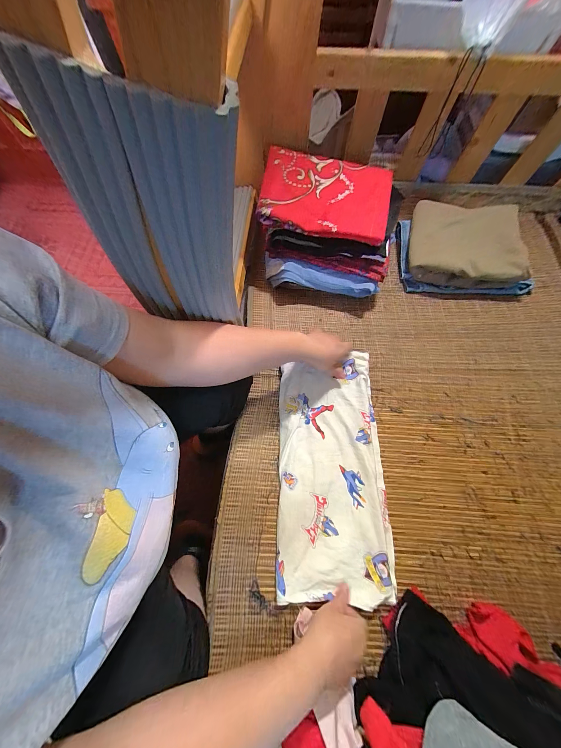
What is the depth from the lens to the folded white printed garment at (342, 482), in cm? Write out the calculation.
Opposite edges: (355, 351), (355, 608)
True size across the line of sight ≈ 46.2 cm
Size in the image = 608 - 351 = 257 px
Focal length ≈ 250 px
Distance = focal length × true size / size in the image = 250 × 46.2 / 257 = 44.9 cm
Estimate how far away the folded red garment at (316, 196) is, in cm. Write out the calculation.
Opposite edges: (261, 184), (389, 211)
True size across the line of sight ≈ 25.7 cm
Size in the image = √((389 - 261)² + (211 - 184)²) = 131 px
Distance = focal length × true size / size in the image = 250 × 25.7 / 131 = 49.0 cm
